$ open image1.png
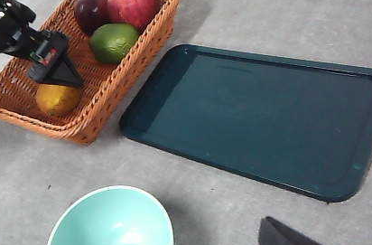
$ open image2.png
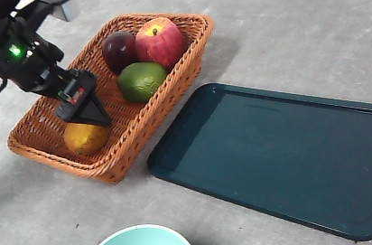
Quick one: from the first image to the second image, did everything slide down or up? Down
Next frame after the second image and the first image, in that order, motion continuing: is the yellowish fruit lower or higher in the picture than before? Higher
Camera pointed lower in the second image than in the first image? No
